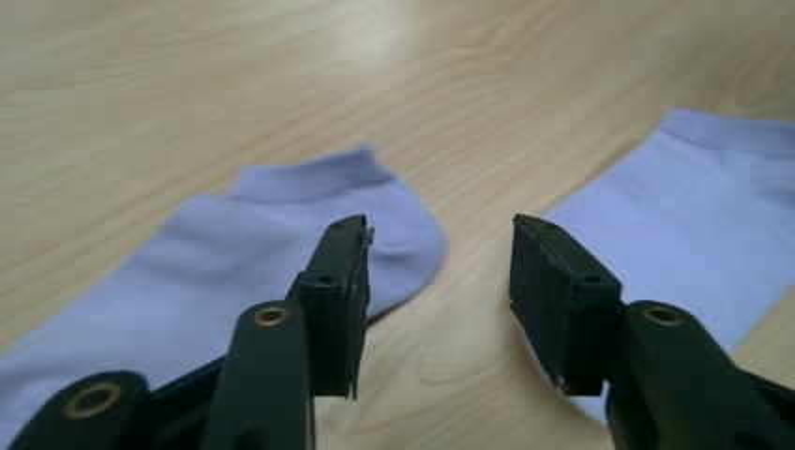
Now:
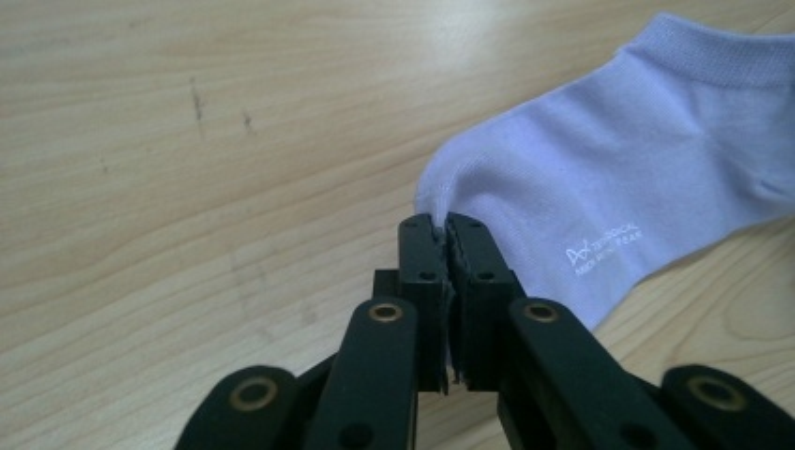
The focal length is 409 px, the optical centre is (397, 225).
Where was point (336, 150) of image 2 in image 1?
[8, 254]
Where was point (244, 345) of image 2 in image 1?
out of view
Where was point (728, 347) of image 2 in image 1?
[419, 398]
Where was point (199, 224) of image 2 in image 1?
out of view
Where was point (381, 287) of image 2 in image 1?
on the gripper
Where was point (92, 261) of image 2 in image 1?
out of view
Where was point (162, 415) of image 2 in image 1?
out of view
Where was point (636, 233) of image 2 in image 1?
hidden
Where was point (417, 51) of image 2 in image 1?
[127, 115]
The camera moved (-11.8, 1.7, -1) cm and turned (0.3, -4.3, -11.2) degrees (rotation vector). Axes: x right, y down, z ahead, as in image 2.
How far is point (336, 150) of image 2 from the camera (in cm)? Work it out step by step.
Same point in image 1: (8, 254)
Lens distortion: small
Without the rotation = (8, 254) rotated by (-0.3, 4.3, 11.2) degrees = (64, 186)
Disparity in x = 64 - 336 = -272 px
Pixels from centre = 64 - 397 = -333 px
Depth = (focal length · move right - pixels from centre · move ahead) / disparity = (409 · (-11.8) - (-333) · (-1)) / (-272) = (-4826.2 - 333) / (-272) = -5159.2 / (-272) = 19.0 cm
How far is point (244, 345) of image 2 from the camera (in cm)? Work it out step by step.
Same point in image 1: out of view, so can't triangulate
Depth by eye ≈ 14.3 cm
